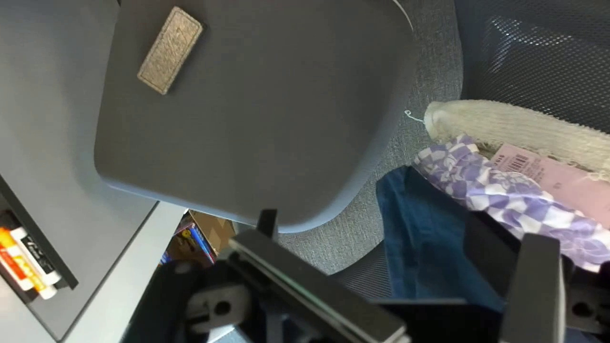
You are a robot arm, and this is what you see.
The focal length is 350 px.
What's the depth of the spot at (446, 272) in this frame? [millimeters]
288
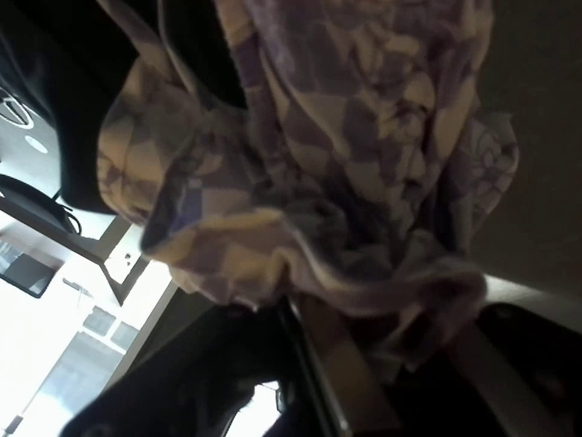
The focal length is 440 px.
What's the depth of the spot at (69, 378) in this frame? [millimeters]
4364
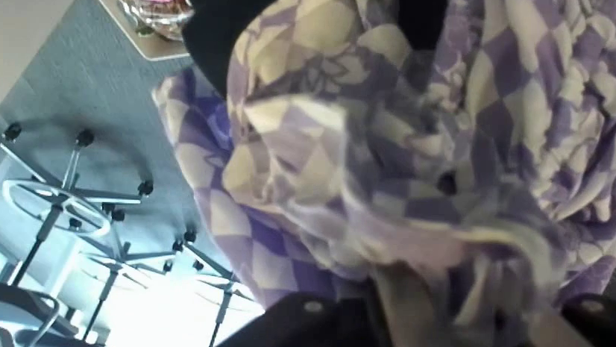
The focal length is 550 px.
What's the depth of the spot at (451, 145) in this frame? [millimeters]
120
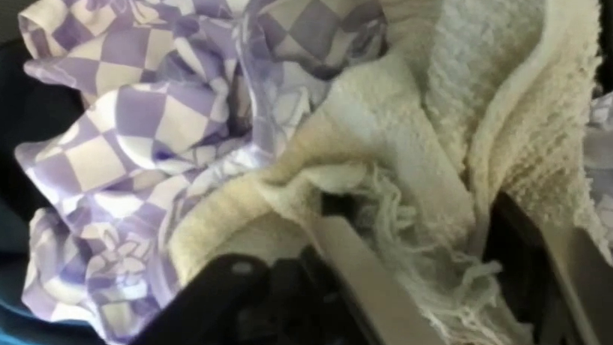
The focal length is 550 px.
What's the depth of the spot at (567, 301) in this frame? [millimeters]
104
